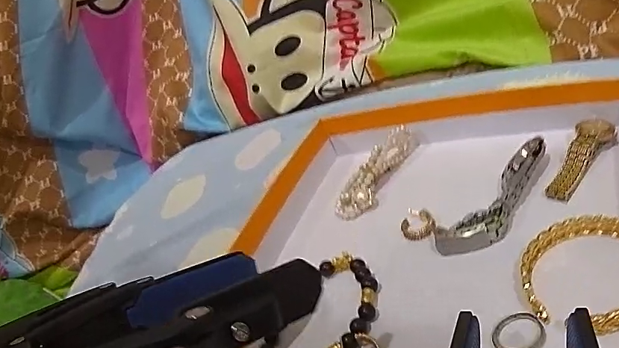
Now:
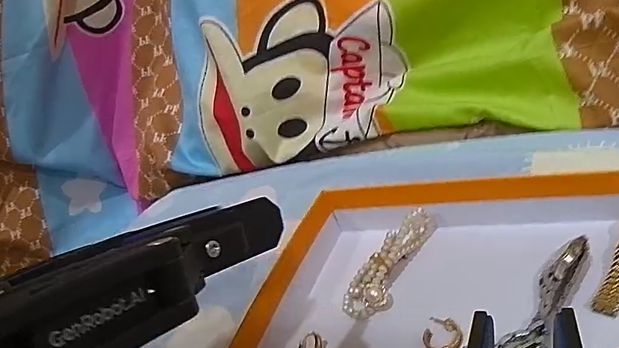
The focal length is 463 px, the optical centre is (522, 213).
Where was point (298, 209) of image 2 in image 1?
[299, 145]
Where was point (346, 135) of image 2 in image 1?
[342, 83]
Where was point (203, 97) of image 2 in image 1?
[212, 60]
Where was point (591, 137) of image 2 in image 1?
[559, 68]
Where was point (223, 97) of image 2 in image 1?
[230, 58]
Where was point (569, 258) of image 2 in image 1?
[525, 152]
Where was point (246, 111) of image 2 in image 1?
[251, 69]
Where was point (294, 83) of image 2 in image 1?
[295, 41]
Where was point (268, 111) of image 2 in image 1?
[271, 68]
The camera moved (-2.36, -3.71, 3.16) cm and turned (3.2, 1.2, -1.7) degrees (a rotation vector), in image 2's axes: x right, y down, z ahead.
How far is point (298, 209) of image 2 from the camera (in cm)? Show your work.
Same point in image 1: (299, 145)
Lens distortion: too large to triangulate
Estimated depth ≈ 29.2 cm
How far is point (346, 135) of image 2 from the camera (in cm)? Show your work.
Same point in image 1: (342, 83)
Lens distortion: too large to triangulate
Estimated depth ≈ 34.7 cm
